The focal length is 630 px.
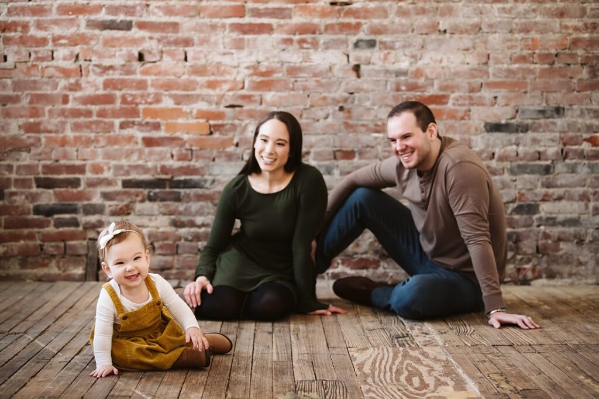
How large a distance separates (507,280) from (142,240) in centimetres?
226

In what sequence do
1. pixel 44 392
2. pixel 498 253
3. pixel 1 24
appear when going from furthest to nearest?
pixel 1 24 > pixel 498 253 > pixel 44 392

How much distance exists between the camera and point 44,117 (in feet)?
11.4

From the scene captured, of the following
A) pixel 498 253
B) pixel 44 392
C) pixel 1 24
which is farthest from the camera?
pixel 1 24

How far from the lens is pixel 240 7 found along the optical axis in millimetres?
3434

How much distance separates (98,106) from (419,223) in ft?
6.07

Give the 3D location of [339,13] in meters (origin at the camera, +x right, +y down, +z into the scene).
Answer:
(0.22, -1.01, 3.45)

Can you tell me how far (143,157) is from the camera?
351 cm

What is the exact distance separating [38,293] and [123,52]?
1.35 metres

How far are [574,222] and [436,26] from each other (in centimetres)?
134

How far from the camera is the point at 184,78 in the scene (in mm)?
3467

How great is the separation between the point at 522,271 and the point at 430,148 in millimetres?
1213

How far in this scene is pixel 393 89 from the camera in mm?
3490

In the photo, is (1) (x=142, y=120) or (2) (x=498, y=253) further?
(1) (x=142, y=120)

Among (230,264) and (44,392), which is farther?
(230,264)

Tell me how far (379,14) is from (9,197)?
227 centimetres

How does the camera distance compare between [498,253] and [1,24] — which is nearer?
[498,253]

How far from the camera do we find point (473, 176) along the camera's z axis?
2.72 meters

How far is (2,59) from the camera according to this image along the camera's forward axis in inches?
135

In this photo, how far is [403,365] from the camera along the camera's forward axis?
2.21 meters

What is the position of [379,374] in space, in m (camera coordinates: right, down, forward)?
(0.27, 0.59, 2.13)

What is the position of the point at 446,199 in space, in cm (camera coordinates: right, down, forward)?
(65, 0, 280)

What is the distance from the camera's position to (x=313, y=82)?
348 centimetres
